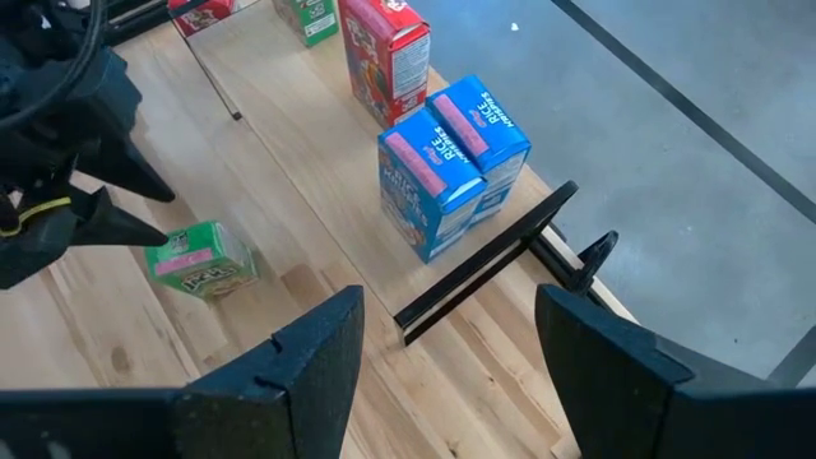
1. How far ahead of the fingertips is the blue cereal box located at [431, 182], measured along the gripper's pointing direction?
16.1 centimeters
